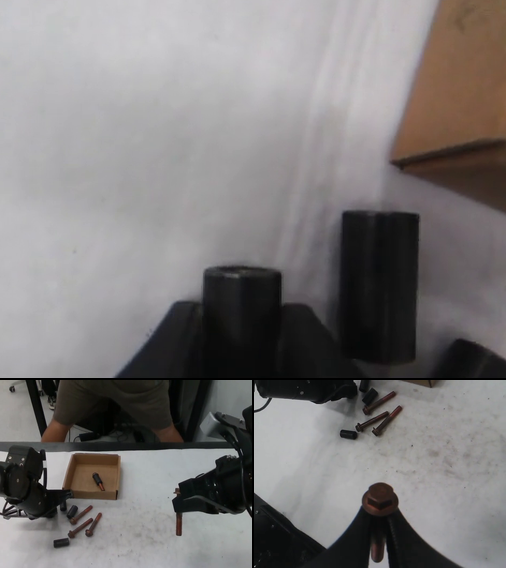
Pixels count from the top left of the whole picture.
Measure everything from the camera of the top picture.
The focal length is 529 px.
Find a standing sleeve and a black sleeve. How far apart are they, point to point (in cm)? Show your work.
Standing sleeve: at (380, 284), depth ≈ 11.8 cm
Black sleeve: at (242, 341), depth ≈ 10.9 cm
Offset in the image plane ≈ 3.2 cm
Depth offset = 11.8 - 10.9 = 0.9 cm
Total distance = sqrt(offset in the image plane^2 + depth offset^2) = sqrt(3.2^2 + 0.9^2) = 3.3 cm
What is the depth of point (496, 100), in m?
0.096
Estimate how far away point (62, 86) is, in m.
0.119
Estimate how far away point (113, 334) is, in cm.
12.0
